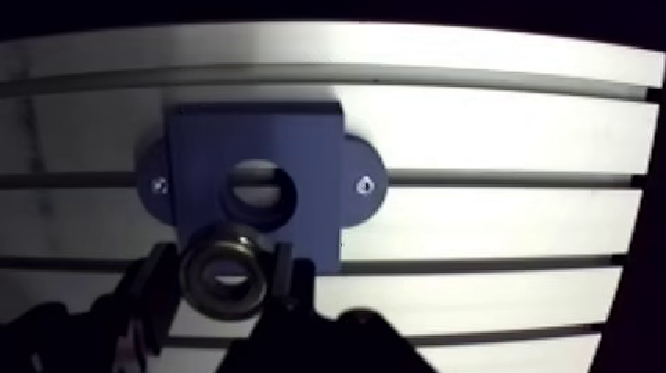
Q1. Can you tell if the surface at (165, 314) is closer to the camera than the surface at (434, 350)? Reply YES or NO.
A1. YES

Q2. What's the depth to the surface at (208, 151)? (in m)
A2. around 0.221 m

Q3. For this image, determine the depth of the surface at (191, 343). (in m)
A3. around 0.292 m

